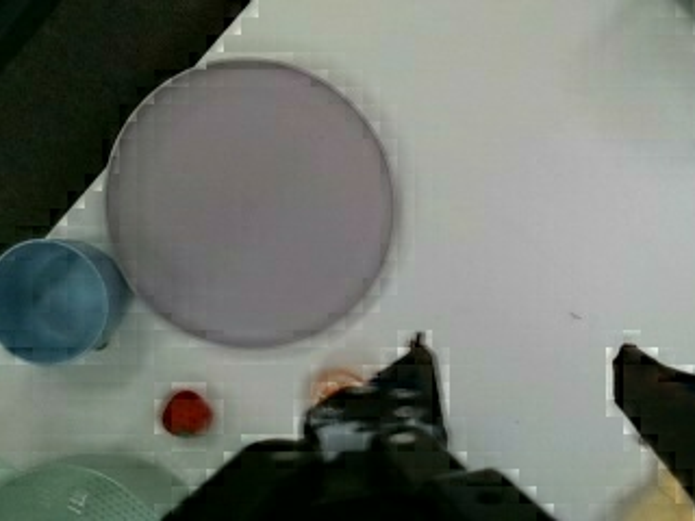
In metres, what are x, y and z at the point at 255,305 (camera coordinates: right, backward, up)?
(-0.074, -0.550, -0.036)

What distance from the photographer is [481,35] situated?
1.794ft

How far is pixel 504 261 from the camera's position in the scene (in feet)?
1.783

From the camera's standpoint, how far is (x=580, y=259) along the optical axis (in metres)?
0.541

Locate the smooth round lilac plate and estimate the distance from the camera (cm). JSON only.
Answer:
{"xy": [250, 202], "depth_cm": 55.0}

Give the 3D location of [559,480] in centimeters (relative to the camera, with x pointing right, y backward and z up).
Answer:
(17.2, -53.7, -18.0)

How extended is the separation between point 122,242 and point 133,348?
86 mm

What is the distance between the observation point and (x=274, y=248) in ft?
1.801

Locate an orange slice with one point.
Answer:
(335, 383)

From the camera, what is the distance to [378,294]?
547 mm

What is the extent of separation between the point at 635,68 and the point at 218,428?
0.453 m

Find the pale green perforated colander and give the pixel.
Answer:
(74, 493)

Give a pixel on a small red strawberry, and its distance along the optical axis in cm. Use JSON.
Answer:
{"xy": [187, 413], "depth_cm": 55.0}

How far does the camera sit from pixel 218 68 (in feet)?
1.800

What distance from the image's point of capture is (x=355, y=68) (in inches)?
21.70

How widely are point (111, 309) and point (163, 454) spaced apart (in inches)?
4.97

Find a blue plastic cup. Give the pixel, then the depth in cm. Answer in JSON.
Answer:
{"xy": [46, 300], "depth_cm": 54.9}

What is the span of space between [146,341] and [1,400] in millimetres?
123

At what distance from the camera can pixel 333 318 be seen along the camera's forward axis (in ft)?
1.795
